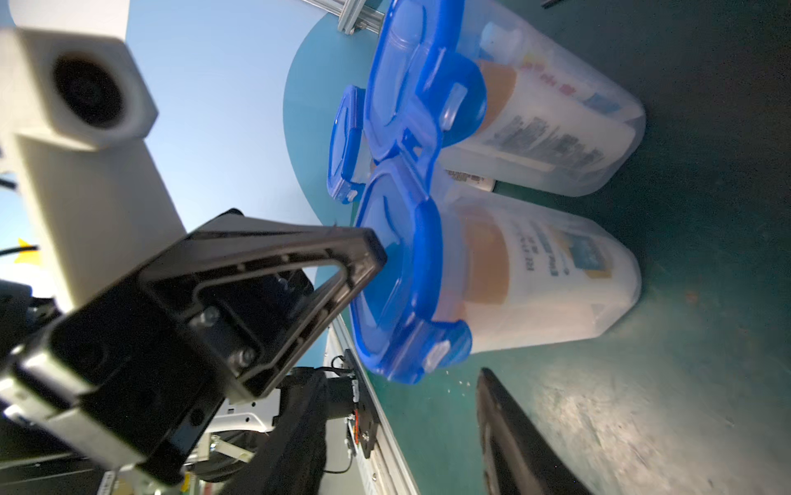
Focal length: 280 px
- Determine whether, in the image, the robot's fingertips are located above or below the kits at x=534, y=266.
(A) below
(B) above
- A
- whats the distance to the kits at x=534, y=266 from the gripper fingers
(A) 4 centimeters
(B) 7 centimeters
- B
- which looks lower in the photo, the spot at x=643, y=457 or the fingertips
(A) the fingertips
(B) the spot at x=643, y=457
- B
